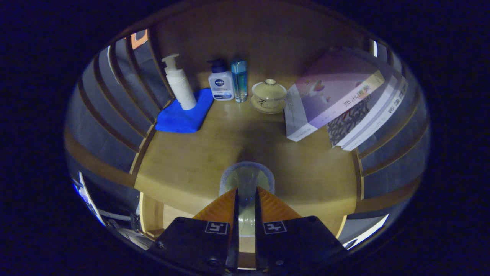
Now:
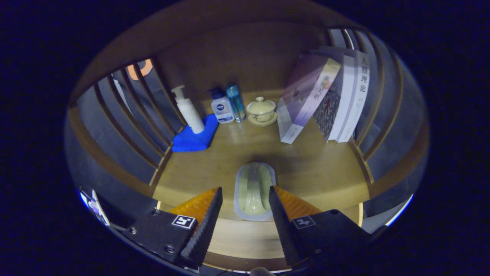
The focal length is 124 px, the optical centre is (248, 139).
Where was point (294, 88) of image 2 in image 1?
[317, 81]
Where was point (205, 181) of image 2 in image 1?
[193, 174]
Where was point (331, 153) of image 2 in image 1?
[332, 159]
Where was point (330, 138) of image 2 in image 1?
[337, 144]
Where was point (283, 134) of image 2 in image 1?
[292, 131]
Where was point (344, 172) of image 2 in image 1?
[340, 182]
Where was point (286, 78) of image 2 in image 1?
[307, 65]
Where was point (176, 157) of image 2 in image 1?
[160, 139]
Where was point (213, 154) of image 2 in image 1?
[204, 139]
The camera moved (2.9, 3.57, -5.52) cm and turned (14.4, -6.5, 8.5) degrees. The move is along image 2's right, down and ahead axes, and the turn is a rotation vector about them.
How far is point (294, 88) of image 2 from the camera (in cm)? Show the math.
Same point in image 1: (317, 81)
Lens distortion: too large to triangulate
Depth ≈ 25.6 cm
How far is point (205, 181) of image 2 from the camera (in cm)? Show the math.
Same point in image 1: (193, 174)
Lens distortion: too large to triangulate
Depth ≈ 25.1 cm
